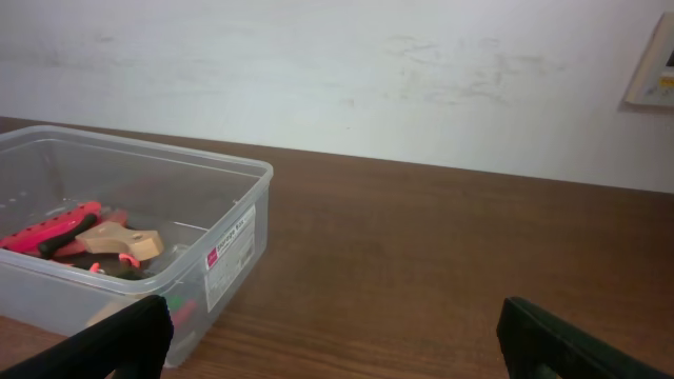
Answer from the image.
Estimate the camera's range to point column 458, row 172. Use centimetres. ~59.8 centimetres
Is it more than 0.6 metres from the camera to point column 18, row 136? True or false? False
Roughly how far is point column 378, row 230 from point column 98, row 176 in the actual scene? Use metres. ~0.354 metres
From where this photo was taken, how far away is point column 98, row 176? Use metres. ~0.419 metres
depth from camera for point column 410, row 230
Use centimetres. ~43.4 centimetres
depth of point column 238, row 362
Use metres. ~0.266 metres
